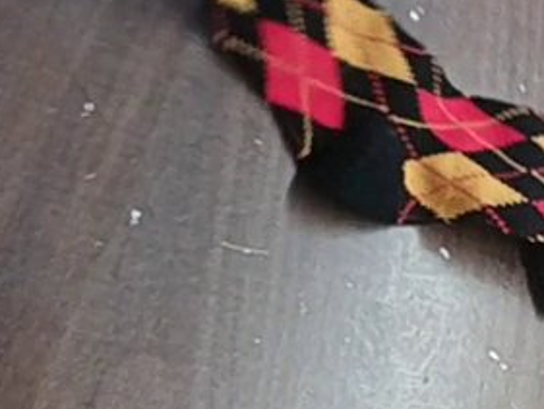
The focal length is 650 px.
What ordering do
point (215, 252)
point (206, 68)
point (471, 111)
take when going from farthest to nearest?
point (471, 111)
point (206, 68)
point (215, 252)

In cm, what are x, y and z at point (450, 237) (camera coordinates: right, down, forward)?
(7.8, 1.5, 28.1)

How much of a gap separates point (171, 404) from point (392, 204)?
0.123 metres

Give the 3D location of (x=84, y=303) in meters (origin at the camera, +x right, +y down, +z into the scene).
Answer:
(-0.069, 0.037, 0.232)

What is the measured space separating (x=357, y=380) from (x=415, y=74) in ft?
0.463

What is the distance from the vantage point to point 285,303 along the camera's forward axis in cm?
25.2

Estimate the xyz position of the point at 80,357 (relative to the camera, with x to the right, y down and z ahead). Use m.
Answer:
(-0.070, 0.056, 0.226)

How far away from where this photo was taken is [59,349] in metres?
0.225

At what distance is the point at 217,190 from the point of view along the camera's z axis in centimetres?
25.9

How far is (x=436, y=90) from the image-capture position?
296mm

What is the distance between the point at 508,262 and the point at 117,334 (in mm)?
174

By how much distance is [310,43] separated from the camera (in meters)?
0.280

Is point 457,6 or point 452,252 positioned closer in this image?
point 452,252

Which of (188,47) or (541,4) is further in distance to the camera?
(541,4)

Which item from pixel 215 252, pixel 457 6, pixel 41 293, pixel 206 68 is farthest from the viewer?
pixel 457 6

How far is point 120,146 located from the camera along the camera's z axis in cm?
25.3

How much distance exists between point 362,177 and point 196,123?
0.073 meters

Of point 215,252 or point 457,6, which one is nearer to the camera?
point 215,252

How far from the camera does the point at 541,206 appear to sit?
0.885 ft

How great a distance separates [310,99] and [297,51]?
0.073ft

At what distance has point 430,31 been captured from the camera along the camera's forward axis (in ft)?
1.029

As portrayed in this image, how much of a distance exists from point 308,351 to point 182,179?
0.271 ft

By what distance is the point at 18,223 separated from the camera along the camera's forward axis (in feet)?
0.766
